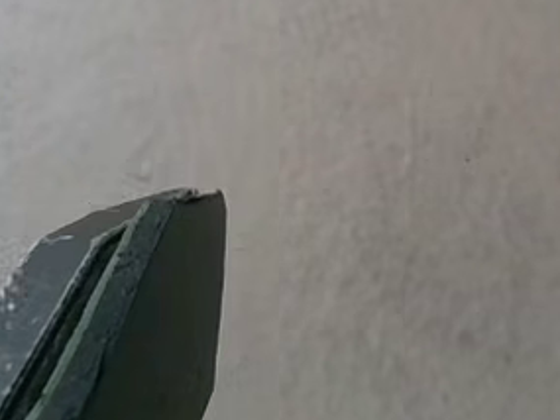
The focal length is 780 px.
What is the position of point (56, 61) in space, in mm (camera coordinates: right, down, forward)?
(-47, -32, 172)

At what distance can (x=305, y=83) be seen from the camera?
0.573 ft

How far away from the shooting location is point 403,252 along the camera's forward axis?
0.155m

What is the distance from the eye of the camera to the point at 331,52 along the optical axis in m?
0.180

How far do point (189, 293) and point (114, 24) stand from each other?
0.107 m

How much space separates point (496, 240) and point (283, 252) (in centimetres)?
4.4

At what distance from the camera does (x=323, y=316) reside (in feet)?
0.481

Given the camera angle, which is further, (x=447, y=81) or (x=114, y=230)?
(x=447, y=81)

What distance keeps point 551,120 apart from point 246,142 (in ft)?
0.234

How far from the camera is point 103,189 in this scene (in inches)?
6.21

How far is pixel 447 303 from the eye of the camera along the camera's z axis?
0.150 meters

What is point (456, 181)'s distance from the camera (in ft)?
0.539

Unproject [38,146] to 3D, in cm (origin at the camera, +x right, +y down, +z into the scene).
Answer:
(-4.7, -1.3, 16.2)

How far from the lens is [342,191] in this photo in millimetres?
161

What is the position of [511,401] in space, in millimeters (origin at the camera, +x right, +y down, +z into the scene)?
(43, 35, 140)

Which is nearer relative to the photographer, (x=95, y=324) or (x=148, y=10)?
(x=95, y=324)

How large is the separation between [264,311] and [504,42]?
0.305 ft

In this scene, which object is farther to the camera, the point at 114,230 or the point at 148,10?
the point at 148,10

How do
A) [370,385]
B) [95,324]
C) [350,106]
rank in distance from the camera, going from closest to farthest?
1. [95,324]
2. [370,385]
3. [350,106]

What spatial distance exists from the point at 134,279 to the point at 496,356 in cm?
9.1

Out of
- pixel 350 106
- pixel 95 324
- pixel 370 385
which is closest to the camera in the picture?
pixel 95 324

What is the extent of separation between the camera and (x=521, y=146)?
0.171m
